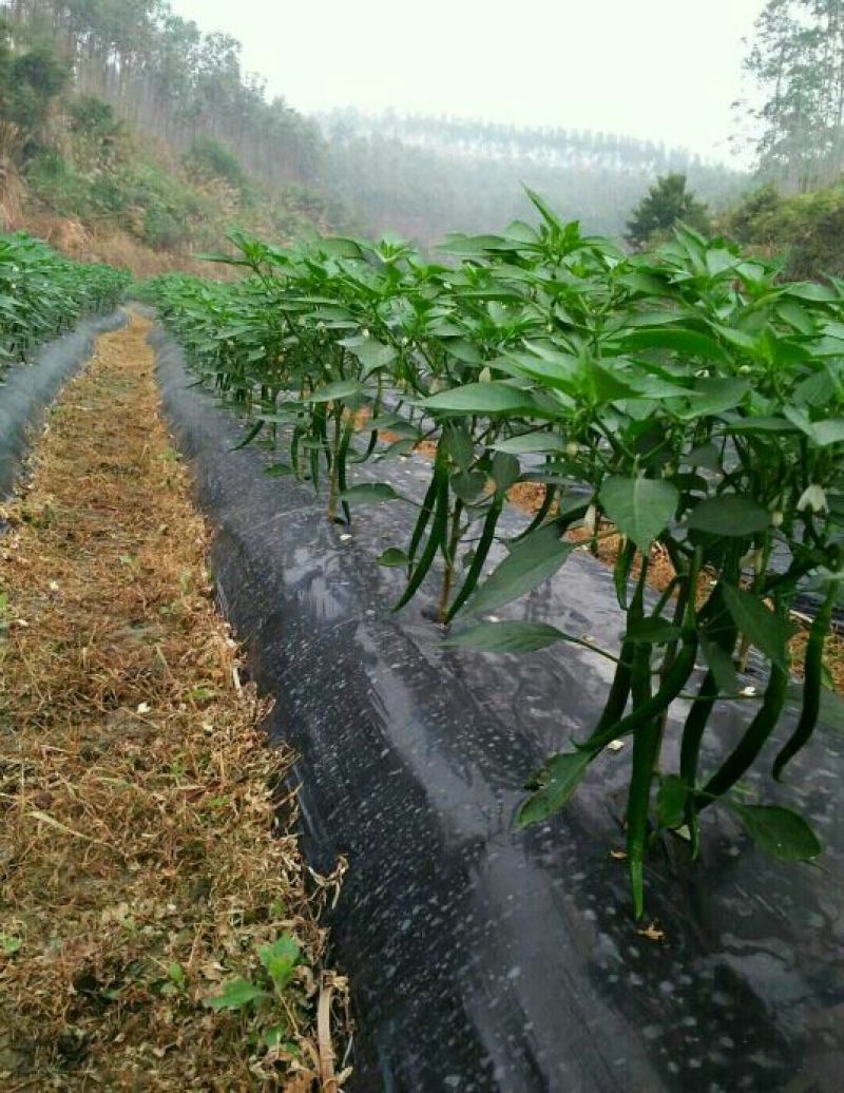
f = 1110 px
What's the 3D distance the green leaf at <506, 637> to the green chili pepper at <810, 684>?
27 cm.
What is the depth value of the green chili pepper at <810, 684>?
89 cm.
What's the camera's distance to the green leaf at <506, 637>?
102 cm.
Straight-line distance, the point at <99, 808> to the pepper plant leaf at <638, 506>?
94 cm.
What's the distance to the pepper plant leaf at <638, 506> from the camera position?
78 cm.
Determine whether the point at <358, 869> is positioned farther from the camera than the point at <5, 826>. Reply YES or NO.
NO.
